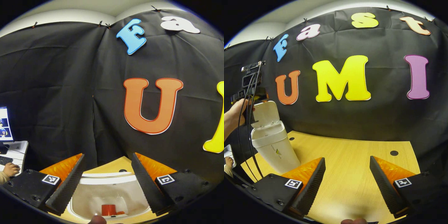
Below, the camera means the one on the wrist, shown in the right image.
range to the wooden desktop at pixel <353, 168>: 0.443 metres.
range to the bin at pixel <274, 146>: 0.357 metres.
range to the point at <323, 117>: 0.704 metres.
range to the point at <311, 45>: 0.572 metres.
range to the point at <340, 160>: 0.517 metres.
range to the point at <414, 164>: 0.339 metres.
